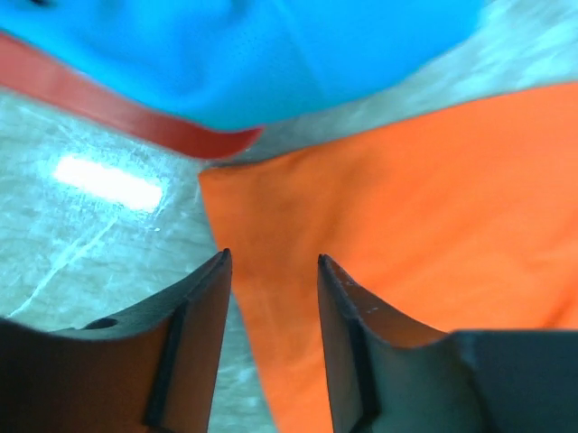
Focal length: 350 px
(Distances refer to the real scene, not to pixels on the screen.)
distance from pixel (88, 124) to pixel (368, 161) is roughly 0.150 m
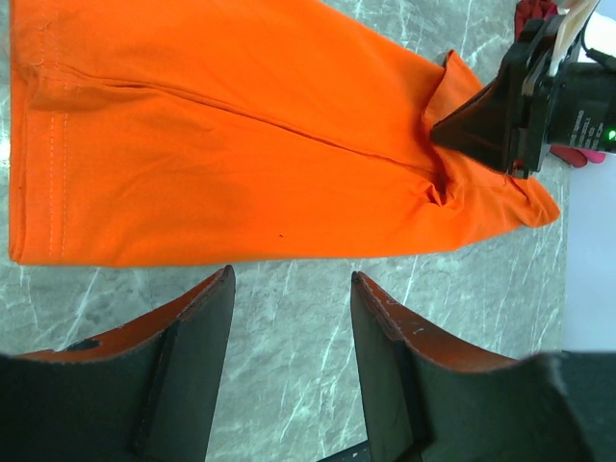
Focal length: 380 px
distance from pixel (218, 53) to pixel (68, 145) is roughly 0.114 m
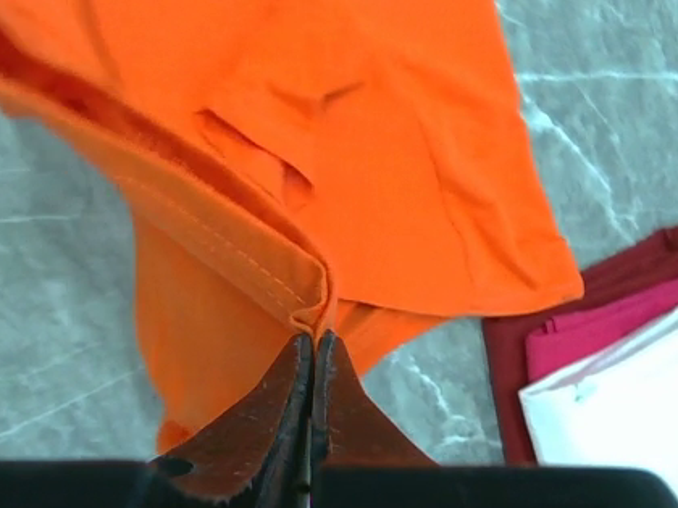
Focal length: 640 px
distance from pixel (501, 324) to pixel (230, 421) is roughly 0.337 m
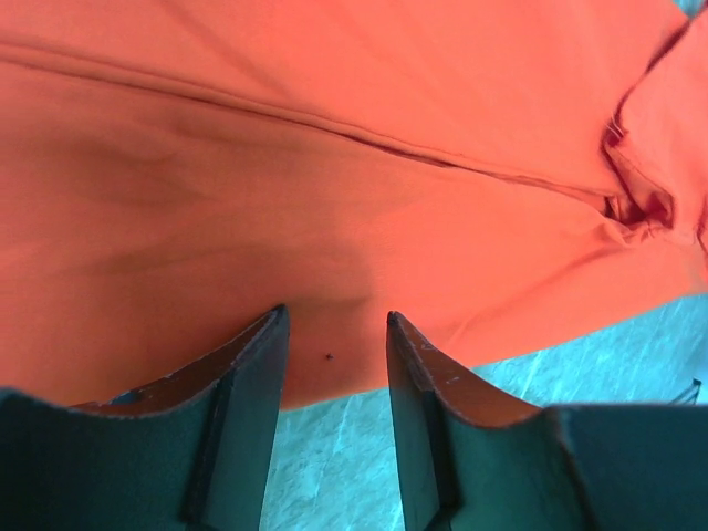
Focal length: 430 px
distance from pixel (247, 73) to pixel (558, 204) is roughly 0.181 m
